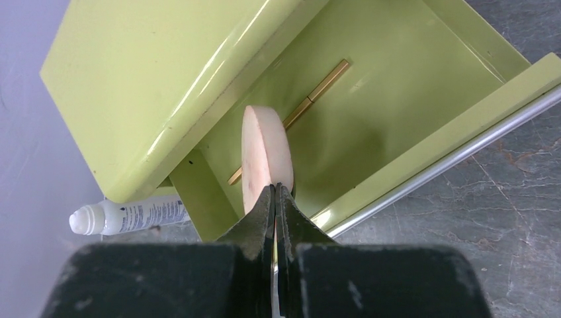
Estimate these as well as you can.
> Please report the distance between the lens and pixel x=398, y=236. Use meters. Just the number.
0.27
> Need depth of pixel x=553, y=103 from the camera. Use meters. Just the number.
0.12
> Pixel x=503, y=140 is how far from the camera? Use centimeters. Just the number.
23
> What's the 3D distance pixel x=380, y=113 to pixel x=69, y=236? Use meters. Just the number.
0.70
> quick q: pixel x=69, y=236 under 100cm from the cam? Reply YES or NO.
YES
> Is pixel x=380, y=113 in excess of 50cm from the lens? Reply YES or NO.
NO
